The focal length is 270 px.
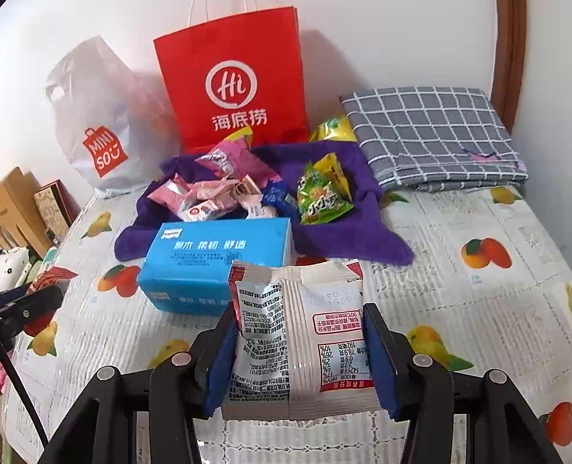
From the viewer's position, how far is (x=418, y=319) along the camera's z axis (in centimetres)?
22.8

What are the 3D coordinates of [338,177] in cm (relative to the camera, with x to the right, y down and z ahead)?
(6.9, -7.4, 34.7)

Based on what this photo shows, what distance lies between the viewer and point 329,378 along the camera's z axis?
0.088 metres

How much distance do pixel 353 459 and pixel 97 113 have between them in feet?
1.879

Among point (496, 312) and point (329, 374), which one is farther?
point (496, 312)

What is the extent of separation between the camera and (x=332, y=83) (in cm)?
48.1

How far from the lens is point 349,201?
14.10 inches

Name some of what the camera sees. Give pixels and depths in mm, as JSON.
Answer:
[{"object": "fruit-print tablecloth", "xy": [492, 292], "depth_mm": 227}, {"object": "blue tissue pack", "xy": [219, 262], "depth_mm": 237}, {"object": "red paper bag", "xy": [232, 77], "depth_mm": 361}, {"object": "white snack packet", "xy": [301, 336], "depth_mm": 98}, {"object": "white plastic bag", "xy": [98, 128], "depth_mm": 365}, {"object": "folded grey checked cloth", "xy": [431, 133], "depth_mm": 404}]

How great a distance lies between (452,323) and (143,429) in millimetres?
322

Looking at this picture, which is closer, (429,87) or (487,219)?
(487,219)

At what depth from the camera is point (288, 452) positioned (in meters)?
0.158

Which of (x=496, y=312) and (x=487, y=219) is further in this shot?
(x=487, y=219)

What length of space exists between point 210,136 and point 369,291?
1.211 ft

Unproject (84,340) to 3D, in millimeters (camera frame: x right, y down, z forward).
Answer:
(-262, 135, 248)

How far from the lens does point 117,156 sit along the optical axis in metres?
0.412

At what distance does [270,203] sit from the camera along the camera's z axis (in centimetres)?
34.2

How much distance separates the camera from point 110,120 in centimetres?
35.8

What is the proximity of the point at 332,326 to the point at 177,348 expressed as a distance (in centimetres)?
20.9
